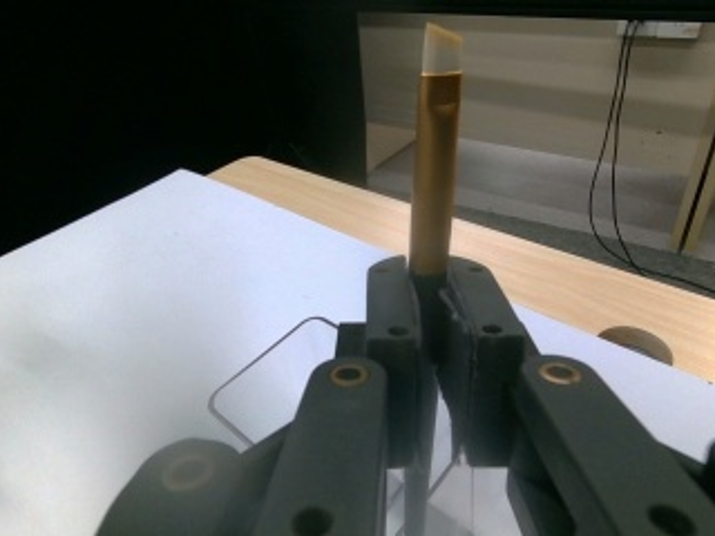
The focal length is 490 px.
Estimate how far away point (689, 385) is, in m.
0.283
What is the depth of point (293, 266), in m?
0.423
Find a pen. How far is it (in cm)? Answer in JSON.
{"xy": [434, 157], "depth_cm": 9.0}
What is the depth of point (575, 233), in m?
1.580
